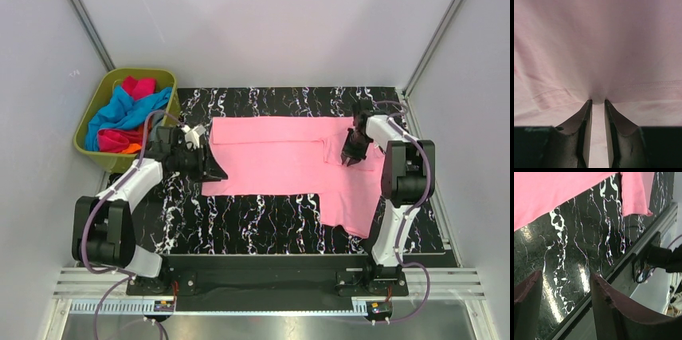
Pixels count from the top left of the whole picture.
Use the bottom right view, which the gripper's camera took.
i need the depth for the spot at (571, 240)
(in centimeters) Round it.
33 cm
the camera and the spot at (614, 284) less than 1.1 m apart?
yes
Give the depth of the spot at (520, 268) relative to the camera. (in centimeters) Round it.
25 cm
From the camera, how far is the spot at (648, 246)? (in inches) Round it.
25 in
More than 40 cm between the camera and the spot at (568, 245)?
no
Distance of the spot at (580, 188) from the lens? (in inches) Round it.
12 in
